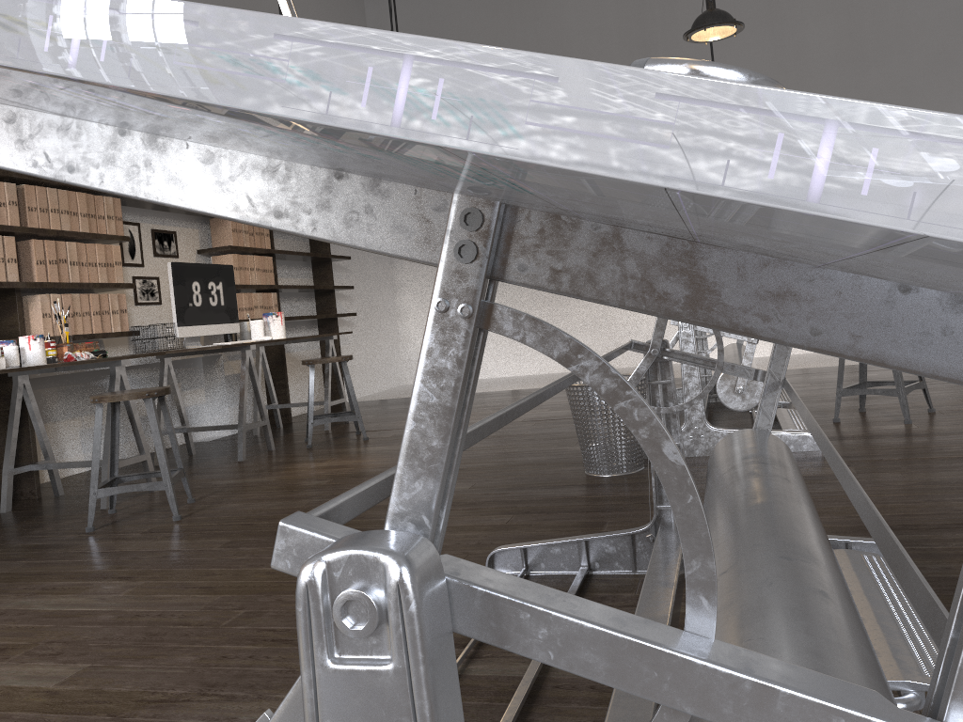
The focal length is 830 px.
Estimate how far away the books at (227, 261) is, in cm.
590.0
